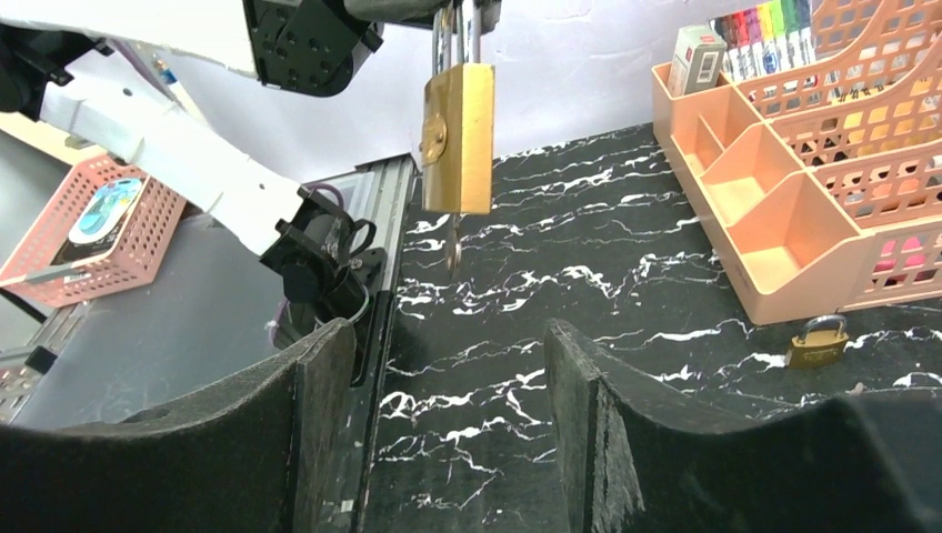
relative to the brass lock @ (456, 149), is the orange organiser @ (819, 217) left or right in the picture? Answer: Right
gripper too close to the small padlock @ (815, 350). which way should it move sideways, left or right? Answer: Left
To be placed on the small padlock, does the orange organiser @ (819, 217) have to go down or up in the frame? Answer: Down
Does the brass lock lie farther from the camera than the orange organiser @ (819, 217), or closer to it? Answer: Closer
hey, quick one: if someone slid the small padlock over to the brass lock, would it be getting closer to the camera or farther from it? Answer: Closer
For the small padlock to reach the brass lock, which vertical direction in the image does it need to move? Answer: Up
